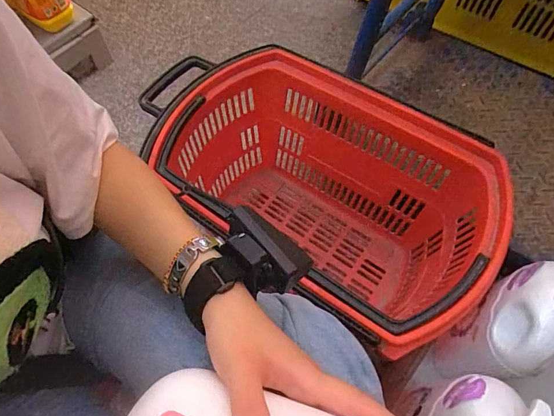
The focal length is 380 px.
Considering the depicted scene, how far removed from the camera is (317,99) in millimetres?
685

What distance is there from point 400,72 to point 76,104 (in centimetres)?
83.4

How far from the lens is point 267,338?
9.10 inches

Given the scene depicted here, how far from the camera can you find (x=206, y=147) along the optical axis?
0.697 metres

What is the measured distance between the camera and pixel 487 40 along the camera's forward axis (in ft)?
3.683

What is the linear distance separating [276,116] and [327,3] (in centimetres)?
83.4

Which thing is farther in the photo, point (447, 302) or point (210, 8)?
point (210, 8)

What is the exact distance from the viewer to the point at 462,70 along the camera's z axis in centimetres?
95.0

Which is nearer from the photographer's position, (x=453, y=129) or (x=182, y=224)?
(x=182, y=224)

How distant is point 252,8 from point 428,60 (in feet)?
1.983

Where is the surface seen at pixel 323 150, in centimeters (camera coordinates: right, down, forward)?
(9.2, -11.5, 77.3)

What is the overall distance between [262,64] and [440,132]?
31.7cm

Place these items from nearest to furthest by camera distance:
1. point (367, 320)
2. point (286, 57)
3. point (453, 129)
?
point (367, 320)
point (453, 129)
point (286, 57)

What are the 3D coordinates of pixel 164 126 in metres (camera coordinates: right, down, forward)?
(-0.187, -0.134, 0.606)

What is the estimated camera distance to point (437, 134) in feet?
1.994

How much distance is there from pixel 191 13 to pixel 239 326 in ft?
4.067

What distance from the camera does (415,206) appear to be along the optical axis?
2.360ft

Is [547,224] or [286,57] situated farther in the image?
[547,224]

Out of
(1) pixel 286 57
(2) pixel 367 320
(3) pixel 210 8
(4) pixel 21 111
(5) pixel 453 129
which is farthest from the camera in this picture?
(3) pixel 210 8

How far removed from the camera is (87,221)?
301mm

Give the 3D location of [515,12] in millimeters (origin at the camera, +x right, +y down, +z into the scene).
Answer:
(613, -505, 1044)

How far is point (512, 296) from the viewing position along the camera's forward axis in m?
0.476

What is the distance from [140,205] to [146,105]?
377mm
